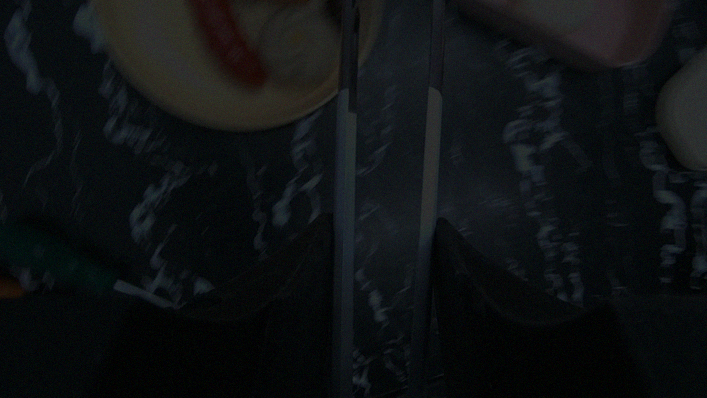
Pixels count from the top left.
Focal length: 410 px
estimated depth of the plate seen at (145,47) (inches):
12
